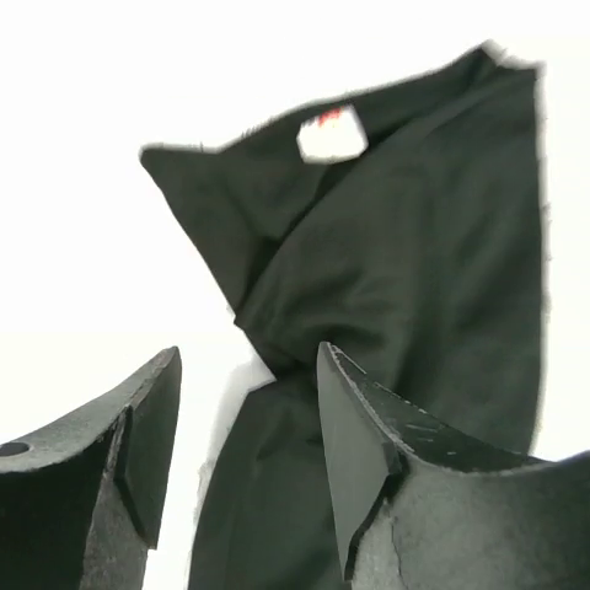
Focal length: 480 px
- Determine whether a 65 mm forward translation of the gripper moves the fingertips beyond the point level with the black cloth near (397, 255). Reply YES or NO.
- NO
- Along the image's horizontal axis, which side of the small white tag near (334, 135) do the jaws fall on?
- Left
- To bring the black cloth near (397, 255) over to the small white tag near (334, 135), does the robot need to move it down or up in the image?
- Up
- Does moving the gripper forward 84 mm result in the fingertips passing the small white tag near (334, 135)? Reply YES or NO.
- NO
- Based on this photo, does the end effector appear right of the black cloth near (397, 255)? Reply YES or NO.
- NO
